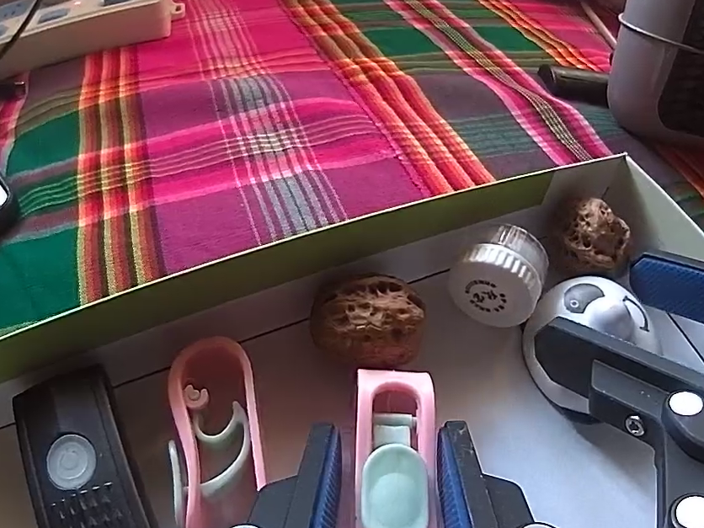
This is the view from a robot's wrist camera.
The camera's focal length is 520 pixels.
Question: How far away does the walnut at (366,321) sit from the point where this was shot, in cm?
Answer: About 12.5 centimetres.

Question: depth from camera for the power strip at (127,9)
Use cm.
Answer: About 22.5 centimetres.

Question: is the white cap at (497,279) over 4.6 centimetres wide
Answer: Nope.

